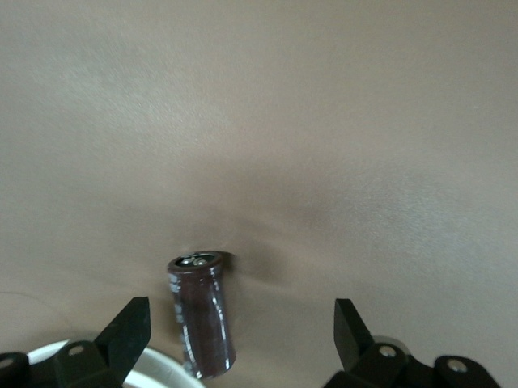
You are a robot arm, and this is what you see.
- Does the dark electrolytic capacitor lie on the left-hand or right-hand side of the gripper?
A: left
B: right
- A
- What vertical offset, in the gripper frame, lies between the dark electrolytic capacitor and the gripper's approach axis?
A: down: 2.4 cm
B: up: 2.4 cm
- B
